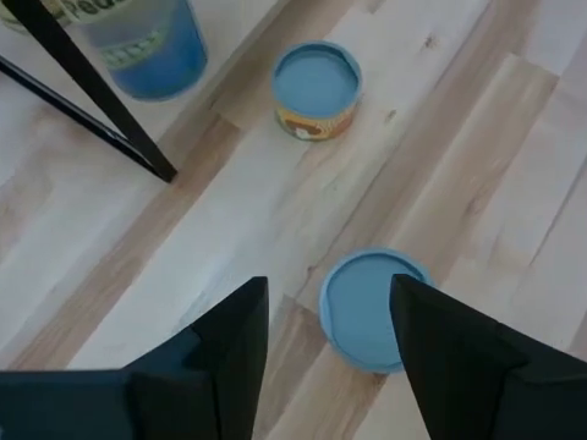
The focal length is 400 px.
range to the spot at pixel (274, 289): 0.27 m.
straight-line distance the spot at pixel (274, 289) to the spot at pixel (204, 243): 0.06 m.
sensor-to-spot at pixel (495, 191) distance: 0.29 m.
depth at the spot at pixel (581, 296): 0.26 m.
